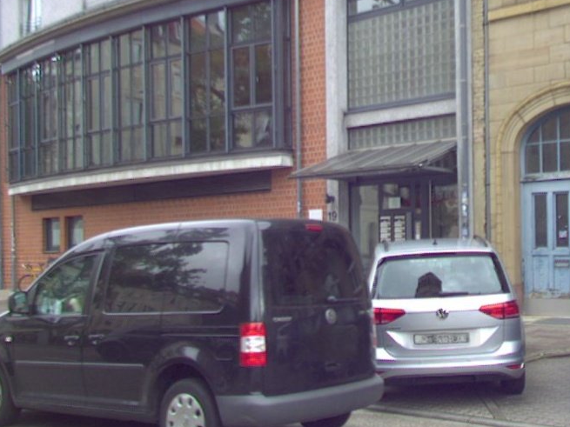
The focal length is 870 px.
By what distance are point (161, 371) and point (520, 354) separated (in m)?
3.66

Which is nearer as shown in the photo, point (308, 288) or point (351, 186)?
point (308, 288)

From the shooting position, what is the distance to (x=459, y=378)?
8343 millimetres

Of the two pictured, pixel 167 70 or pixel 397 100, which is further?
pixel 167 70

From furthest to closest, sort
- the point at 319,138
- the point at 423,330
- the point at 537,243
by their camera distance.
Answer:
the point at 319,138
the point at 537,243
the point at 423,330

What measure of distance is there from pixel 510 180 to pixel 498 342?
24.9ft

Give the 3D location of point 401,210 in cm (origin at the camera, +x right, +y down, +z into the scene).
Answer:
(241, -6, 1761)

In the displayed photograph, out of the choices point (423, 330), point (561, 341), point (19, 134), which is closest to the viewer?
point (423, 330)

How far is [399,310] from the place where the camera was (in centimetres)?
643

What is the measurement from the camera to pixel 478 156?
15892mm

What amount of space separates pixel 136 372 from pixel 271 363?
53.7 inches

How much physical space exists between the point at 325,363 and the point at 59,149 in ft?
65.6

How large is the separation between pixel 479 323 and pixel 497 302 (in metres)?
0.27

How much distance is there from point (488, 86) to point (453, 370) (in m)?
8.66

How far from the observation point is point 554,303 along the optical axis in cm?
1500

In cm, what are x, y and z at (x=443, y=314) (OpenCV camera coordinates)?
(156, 96, 836)

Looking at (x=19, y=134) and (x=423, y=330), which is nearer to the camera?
(x=423, y=330)

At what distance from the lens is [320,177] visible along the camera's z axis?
16.8 m

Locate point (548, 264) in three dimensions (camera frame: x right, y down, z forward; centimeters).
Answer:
(471, 89, 1513)

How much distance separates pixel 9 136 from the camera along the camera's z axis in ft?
91.1

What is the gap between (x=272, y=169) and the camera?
19.4 m

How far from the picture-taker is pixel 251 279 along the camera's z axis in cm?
653

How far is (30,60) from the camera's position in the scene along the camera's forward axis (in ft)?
84.7
